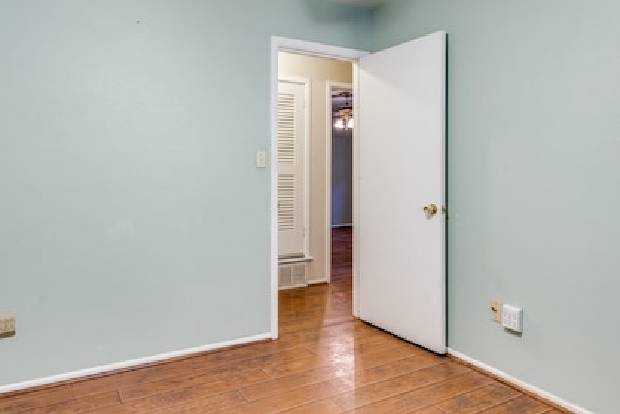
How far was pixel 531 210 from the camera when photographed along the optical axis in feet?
7.84

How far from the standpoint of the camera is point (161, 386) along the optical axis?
7.47ft

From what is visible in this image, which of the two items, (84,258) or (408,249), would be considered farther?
(408,249)

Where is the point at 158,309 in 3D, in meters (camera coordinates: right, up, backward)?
(-0.91, -0.60, -2.50)

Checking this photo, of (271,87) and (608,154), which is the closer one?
(608,154)

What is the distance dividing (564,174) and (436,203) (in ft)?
2.31

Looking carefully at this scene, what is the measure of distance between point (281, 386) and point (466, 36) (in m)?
2.26

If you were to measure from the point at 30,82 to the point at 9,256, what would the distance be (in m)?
0.90

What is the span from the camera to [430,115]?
2.75m

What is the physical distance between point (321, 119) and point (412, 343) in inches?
88.5

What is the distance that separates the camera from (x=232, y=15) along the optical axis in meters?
2.63

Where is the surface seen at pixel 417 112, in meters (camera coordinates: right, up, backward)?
(0.67, 0.62, -2.83)

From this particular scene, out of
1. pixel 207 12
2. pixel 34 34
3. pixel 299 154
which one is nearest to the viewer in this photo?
pixel 34 34

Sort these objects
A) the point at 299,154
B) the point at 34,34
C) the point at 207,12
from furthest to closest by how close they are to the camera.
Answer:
the point at 299,154, the point at 207,12, the point at 34,34

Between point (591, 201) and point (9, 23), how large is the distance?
2.94 metres

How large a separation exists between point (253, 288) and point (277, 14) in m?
1.85

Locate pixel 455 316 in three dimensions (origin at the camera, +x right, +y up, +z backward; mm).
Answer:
(864, -653, -2813)

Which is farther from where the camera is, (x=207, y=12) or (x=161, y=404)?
(x=207, y=12)

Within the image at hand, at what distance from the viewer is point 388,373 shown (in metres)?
2.59

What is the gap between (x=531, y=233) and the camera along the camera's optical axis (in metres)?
2.40

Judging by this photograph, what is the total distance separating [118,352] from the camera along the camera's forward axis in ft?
7.83

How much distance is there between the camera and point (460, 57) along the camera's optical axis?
8.74 ft

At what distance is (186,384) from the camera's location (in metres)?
2.31
